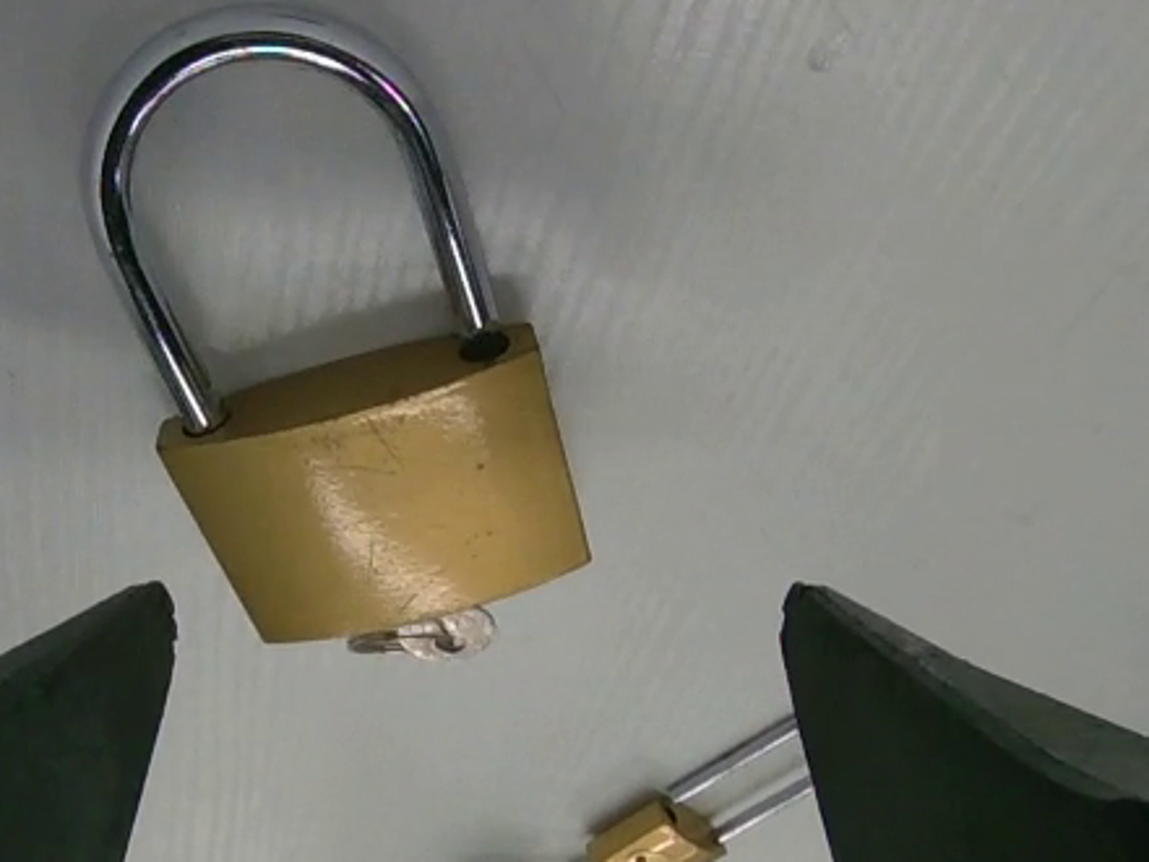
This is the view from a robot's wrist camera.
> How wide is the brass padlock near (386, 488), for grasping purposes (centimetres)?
5.5 cm or so.
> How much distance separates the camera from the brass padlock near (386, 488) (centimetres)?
Estimated at 17.3 cm.
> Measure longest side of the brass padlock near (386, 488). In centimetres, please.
Approximately 10.6 cm.
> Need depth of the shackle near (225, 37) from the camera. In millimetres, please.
Estimated at 140 mm.
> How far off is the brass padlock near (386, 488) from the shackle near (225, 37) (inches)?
The distance is about 2.9 in.
